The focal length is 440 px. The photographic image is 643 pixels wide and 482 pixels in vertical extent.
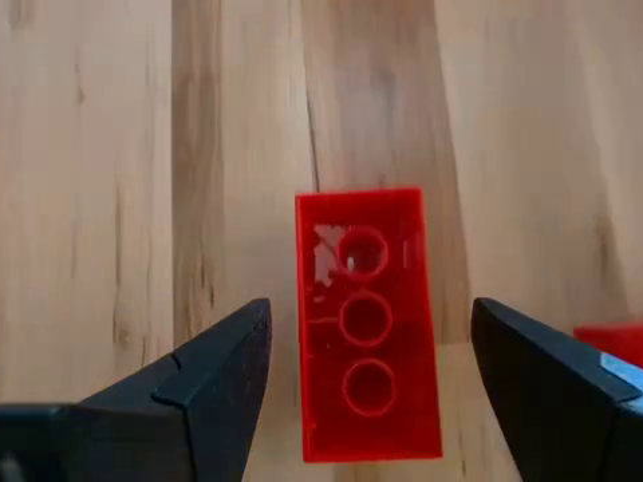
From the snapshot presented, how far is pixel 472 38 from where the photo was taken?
13.3 cm

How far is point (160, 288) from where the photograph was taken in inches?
5.05

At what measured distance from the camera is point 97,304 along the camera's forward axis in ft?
0.423

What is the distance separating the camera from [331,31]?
0.137 metres

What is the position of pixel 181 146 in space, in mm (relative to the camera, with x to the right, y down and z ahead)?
(-43, -29, 135)

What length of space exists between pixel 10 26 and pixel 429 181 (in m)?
0.147

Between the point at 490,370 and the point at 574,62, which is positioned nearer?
the point at 490,370

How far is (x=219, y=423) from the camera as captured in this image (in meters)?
0.071

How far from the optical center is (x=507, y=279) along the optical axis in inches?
4.78

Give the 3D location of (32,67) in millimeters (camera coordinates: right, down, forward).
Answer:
(-94, -57, 143)

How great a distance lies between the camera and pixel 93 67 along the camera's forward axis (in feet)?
0.464

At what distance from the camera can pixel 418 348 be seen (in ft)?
0.337

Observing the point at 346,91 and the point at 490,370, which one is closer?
the point at 490,370

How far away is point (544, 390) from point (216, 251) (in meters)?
0.092

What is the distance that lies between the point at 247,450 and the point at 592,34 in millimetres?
152

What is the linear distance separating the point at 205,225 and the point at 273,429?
0.201 feet

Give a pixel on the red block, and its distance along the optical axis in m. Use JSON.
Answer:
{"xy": [365, 323], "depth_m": 0.104}
